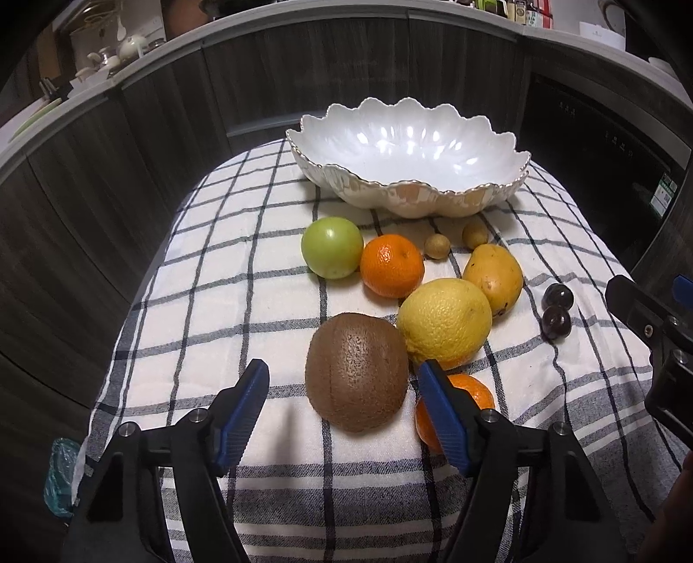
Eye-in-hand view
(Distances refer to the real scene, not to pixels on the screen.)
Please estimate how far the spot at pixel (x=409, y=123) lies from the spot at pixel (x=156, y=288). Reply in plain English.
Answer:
The spot at pixel (x=409, y=123) and the spot at pixel (x=156, y=288) sit about 42 centimetres from each other.
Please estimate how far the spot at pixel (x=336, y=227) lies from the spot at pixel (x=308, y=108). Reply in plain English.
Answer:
The spot at pixel (x=336, y=227) and the spot at pixel (x=308, y=108) sit about 72 centimetres from each other.
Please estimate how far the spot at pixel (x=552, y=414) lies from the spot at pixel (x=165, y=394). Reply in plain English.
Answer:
The spot at pixel (x=552, y=414) and the spot at pixel (x=165, y=394) sit about 28 centimetres from each other.
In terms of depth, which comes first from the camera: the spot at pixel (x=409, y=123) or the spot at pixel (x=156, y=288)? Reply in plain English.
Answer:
Checking the spot at pixel (x=409, y=123) against the spot at pixel (x=156, y=288), the one with less depth is the spot at pixel (x=156, y=288).
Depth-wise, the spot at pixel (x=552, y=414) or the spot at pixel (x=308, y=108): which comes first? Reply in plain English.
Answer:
Between the spot at pixel (x=552, y=414) and the spot at pixel (x=308, y=108), the one that comes first in depth is the spot at pixel (x=552, y=414).
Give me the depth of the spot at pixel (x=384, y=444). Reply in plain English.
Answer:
The spot at pixel (x=384, y=444) sits 14 centimetres from the camera.
